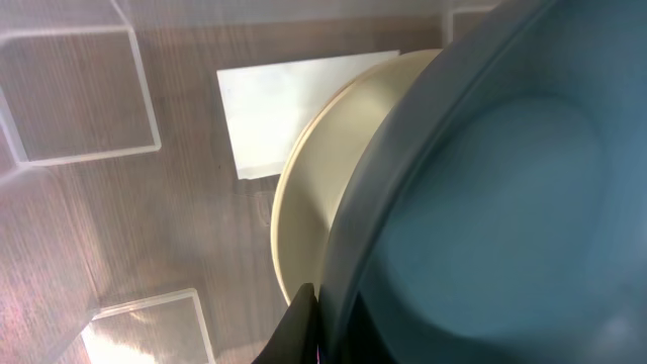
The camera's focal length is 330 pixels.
Input: Would the spot at [541, 184] be more than 200mm from the camera in this shot?
A. Yes
B. No
Output: B
Input: Not the pixel distance, the real one: how far is the spot at [80, 19] from the spot at [160, 323]?
A. 61mm
B. 361mm
C. 111mm
D. 200mm
Output: D
Input: Tell me the distance between the camera and the spot at [33, 112].
A. 93mm
B. 185mm
Output: B
Input: In terms of distance from the camera, does the spot at [160, 323] exceed the spot at [80, 19]?
A. Yes
B. No
Output: A
Input: I want to know how far the spot at [357, 52] is from the camera.
A. 229mm
B. 495mm
Output: A
Input: Give the 3D distance separating the spot at [357, 52] and the spot at [33, 112].
A. 201mm
B. 97mm
C. 47mm
Output: A
Input: How far does the camera sit from the spot at [459, 241]?
A. 55mm
B. 120mm
Output: B
